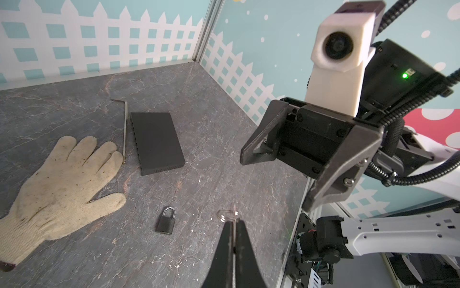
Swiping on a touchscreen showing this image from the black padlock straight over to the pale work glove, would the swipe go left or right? left
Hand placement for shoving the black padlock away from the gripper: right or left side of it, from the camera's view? right
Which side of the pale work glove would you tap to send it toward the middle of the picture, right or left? left
